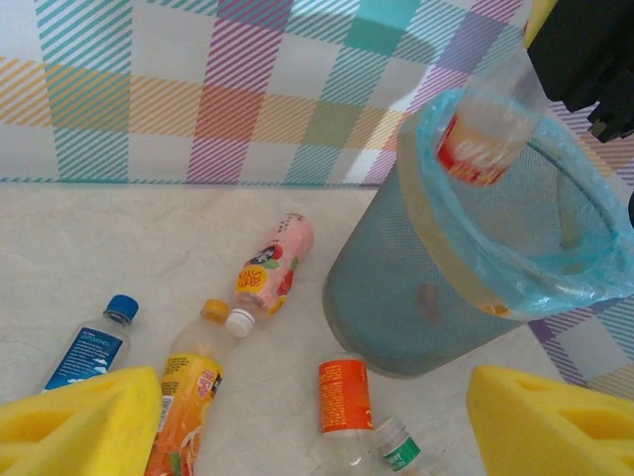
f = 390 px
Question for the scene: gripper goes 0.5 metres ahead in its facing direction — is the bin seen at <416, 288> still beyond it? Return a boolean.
false
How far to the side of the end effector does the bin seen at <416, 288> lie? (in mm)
About 108 millimetres right, I think.
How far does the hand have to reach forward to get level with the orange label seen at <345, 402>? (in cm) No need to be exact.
About 24 centimetres.
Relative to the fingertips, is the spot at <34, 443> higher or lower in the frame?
The spot at <34, 443> is lower in the frame.
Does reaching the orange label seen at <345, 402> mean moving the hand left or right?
Pretty sure it's right.
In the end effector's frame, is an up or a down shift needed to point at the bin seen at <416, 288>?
You'd move down.
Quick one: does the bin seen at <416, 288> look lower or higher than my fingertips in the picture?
The bin seen at <416, 288> is higher in the picture.
